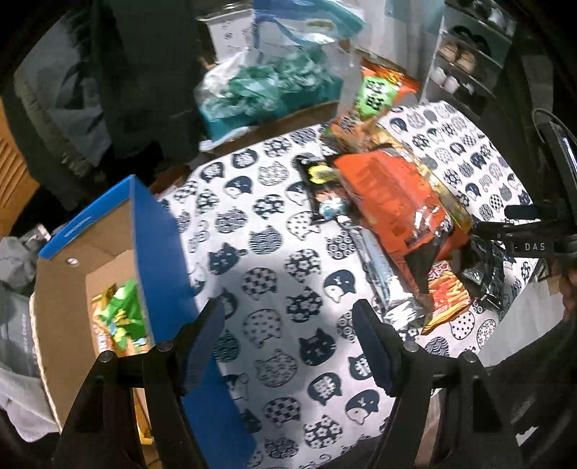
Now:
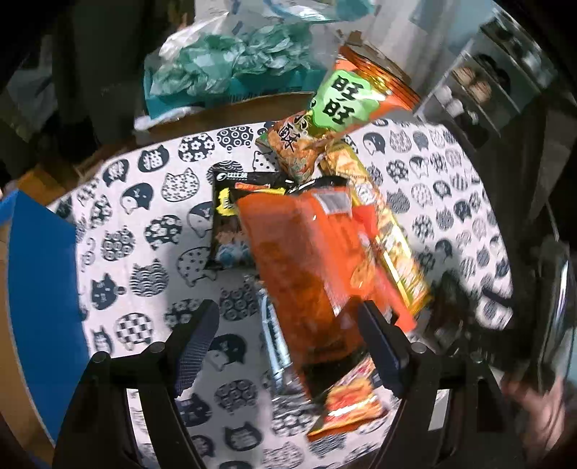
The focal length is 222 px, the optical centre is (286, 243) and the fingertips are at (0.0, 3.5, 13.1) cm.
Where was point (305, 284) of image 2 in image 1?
[393, 197]
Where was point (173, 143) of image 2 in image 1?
[257, 146]
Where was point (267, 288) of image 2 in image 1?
[366, 216]
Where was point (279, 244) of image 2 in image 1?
[369, 178]
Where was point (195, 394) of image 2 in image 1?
[320, 328]
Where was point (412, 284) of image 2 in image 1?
[456, 211]
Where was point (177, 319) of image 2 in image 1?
[296, 266]
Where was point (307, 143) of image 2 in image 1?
[361, 126]
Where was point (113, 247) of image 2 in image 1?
[227, 223]
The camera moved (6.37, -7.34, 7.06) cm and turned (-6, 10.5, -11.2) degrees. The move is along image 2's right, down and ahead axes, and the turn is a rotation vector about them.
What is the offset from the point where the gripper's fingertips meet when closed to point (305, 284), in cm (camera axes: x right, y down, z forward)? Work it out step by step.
In image 1: (393, 197)
Lens distortion: large, but it has little effect on this depth
Corrected for the turn = (393, 197) rotated by (6, -10.5, 11.2) degrees = (357, 193)
Disparity in y = 193 − 284 = -91 px
Pixels from centre = 193 − 243 = -50 px
Depth = (focal length × move down − pixels from centre × move ahead) ÷ disparity = (222 × (-7.34) − (-50) × 7.06) ÷ (-91) = (-1629.48 − (-353)) ÷ (-91) = -1276.48 ÷ (-91) = 14.0 cm
Right of the camera = (x − centre x) × depth ÷ focal length = (305 − 286) × 14.0 ÷ 222 = 1.2 cm
Down from the camera = (y − centre y) × depth ÷ focal length = (284 − 243) × 14.0 ÷ 222 = 2.6 cm
Offset = (right, down, depth) − fingertips = (1.2, 2.6, 14.0) − (0.0, 3.5, 13.1) = (1.2, -0.9, 0.9) cm
Would closing now pinch that exact spot? maybe
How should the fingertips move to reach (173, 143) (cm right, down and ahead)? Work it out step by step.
In image 1: (257, 146)
Lens distortion: too large to triangulate
Depth by eye ≈ 20.8 cm
Right of the camera ≈ -12.8 cm
Down from the camera ≈ -11.2 cm
Offset = (right, down, depth) − fingertips = (-12.8, -11.2, 20.8) − (0.0, 3.5, 13.1) = (-12.8, -14.7, 7.7) cm
Would closing now pinch that exact spot? no
